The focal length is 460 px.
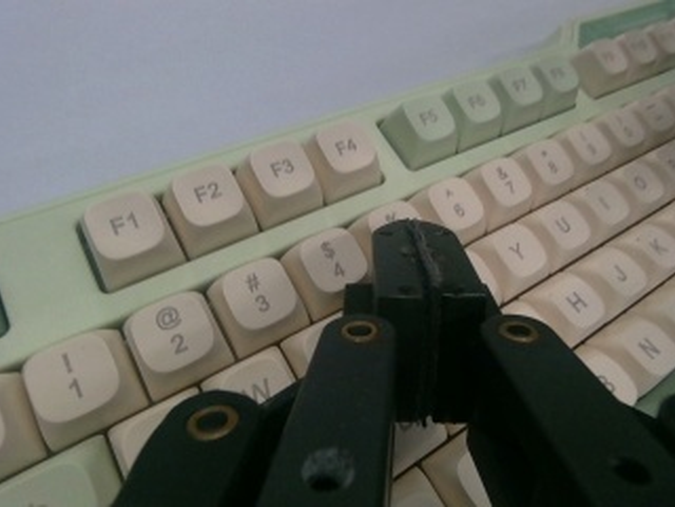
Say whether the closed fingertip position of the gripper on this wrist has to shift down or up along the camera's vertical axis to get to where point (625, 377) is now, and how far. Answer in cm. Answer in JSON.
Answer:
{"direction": "down", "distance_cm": 2.8}

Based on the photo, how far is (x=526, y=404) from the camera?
55 millimetres

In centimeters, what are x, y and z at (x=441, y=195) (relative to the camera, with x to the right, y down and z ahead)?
(2.8, -1.5, 12.1)

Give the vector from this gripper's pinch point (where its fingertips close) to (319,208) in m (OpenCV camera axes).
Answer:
(-0.021, -0.014, 0.010)

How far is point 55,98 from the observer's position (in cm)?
16.8

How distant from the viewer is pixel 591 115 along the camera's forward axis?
0.514 feet

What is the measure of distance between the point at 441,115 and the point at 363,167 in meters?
0.032

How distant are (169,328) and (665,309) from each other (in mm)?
125

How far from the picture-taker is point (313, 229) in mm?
116

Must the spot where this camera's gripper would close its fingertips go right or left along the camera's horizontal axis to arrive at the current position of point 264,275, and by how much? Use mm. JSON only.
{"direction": "left", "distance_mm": 32}

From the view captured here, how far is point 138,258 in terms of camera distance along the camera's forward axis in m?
0.101

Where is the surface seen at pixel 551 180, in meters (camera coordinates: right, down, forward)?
(0.063, -0.021, 0.131)

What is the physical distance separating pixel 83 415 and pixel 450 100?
122 millimetres

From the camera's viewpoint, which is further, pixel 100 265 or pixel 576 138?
pixel 576 138

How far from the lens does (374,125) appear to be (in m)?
0.137

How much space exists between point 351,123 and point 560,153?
0.065 metres

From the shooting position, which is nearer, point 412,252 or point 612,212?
point 412,252

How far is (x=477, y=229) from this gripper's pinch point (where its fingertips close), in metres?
0.025

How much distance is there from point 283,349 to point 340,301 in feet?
0.055

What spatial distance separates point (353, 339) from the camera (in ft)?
0.226

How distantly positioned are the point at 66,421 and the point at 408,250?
7.0cm

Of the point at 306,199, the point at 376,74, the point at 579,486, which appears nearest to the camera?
the point at 579,486

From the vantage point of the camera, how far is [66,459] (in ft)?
0.271

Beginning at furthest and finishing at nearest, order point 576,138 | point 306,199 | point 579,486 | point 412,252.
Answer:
point 576,138 → point 306,199 → point 412,252 → point 579,486

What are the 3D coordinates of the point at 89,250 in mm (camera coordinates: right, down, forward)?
(-56, -1, 107)

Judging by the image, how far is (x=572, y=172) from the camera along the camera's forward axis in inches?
5.29

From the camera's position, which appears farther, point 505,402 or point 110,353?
point 110,353
